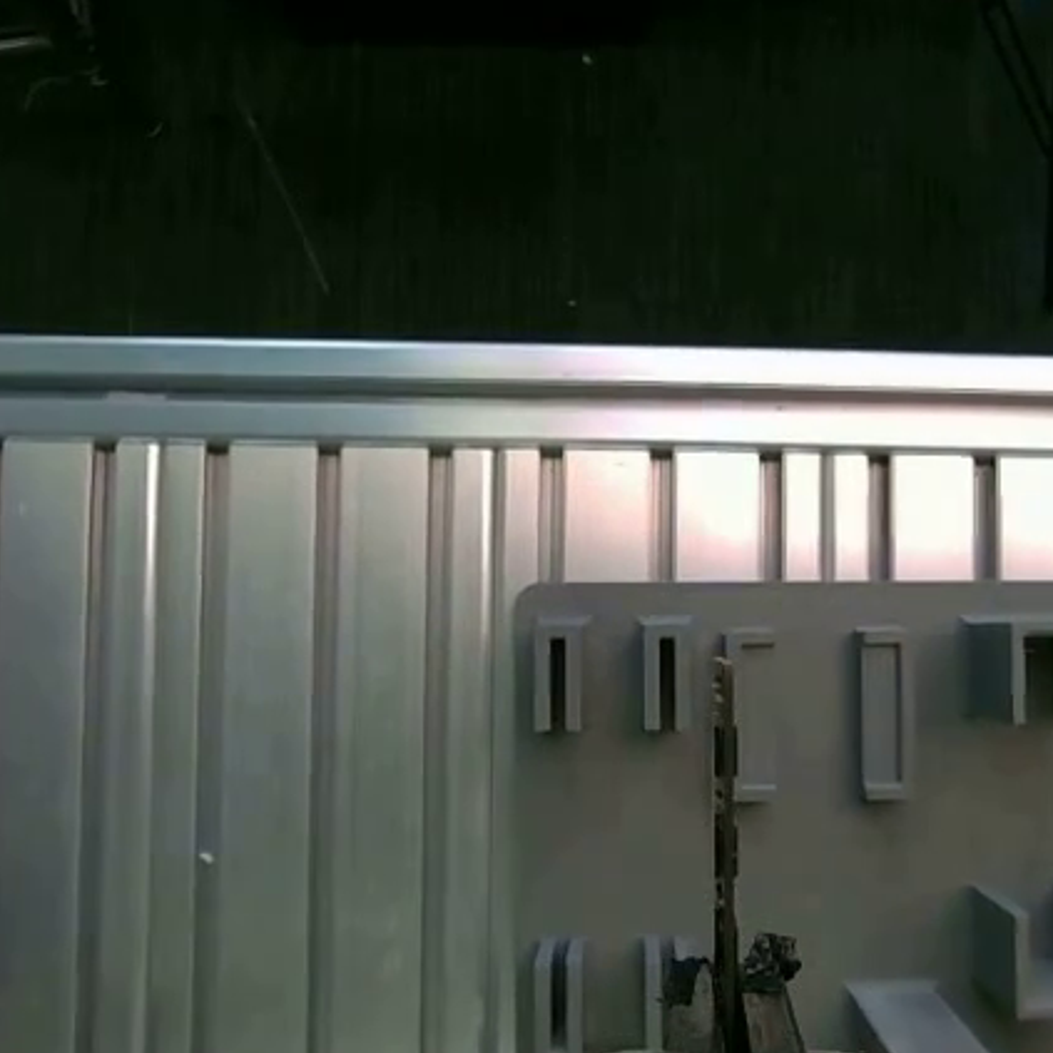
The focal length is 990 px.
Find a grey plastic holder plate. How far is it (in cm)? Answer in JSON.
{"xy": [892, 800], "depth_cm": 34.7}
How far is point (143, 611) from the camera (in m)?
0.344
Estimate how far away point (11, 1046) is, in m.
0.337
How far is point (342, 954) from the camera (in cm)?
34.2
